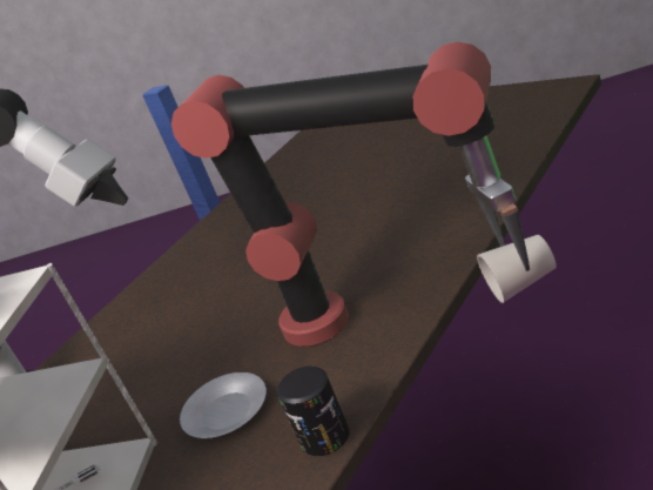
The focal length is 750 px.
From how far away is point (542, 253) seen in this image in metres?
1.127

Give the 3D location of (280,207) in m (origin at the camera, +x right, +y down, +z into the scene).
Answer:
(-0.074, -0.060, 1.200)

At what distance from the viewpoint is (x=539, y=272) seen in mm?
1131

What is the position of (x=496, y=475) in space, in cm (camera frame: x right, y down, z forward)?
(38.0, 51.7, 170.0)

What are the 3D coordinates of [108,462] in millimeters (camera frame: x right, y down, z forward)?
(-345, 344, 1167)

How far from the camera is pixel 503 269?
1119 millimetres

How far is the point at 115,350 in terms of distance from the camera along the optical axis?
148.0cm

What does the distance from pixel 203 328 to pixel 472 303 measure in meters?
1.059

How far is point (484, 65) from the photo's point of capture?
1026mm

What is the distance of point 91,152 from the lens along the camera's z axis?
49.51 inches

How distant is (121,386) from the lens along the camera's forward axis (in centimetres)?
113.0

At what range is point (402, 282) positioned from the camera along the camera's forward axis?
136.6 cm

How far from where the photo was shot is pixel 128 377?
1.382 metres
